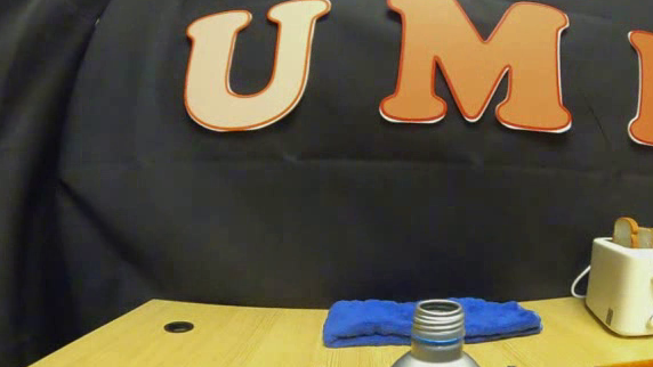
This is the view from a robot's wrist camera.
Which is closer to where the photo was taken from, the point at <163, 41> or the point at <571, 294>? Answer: the point at <571, 294>
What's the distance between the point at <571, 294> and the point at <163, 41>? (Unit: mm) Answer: 1068mm
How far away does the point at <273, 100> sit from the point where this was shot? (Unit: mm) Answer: 642mm
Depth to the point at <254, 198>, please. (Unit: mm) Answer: 647mm
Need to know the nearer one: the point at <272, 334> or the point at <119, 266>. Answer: the point at <272, 334>
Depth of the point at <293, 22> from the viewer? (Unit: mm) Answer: 643mm
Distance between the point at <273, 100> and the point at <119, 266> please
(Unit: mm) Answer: 506mm
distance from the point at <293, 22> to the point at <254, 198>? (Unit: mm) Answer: 384mm
